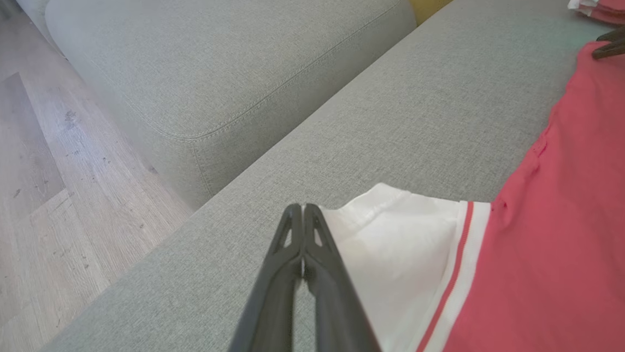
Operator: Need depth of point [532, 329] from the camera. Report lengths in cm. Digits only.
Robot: 13.8
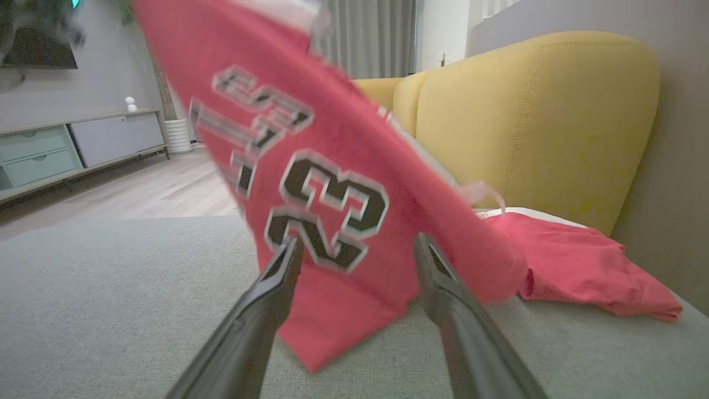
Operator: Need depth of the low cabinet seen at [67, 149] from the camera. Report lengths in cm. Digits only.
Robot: 175.2
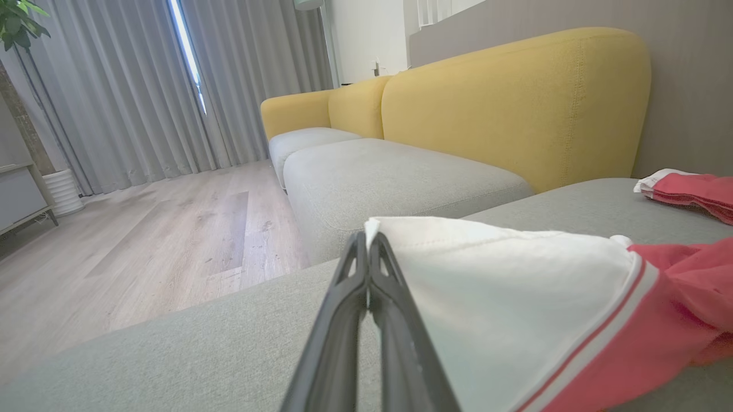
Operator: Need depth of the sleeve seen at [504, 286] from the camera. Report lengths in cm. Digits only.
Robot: 11.4
